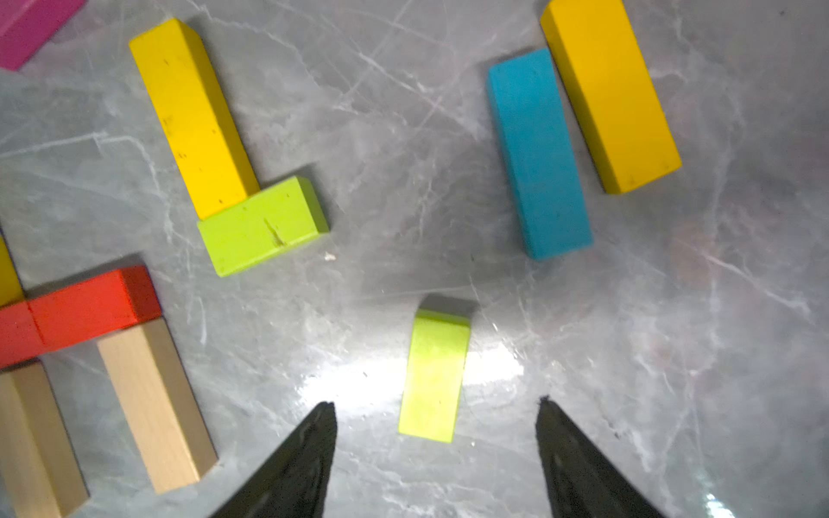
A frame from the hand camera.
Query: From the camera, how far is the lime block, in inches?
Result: about 5.9 in
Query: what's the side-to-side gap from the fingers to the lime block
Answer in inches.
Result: right: 0.2 in
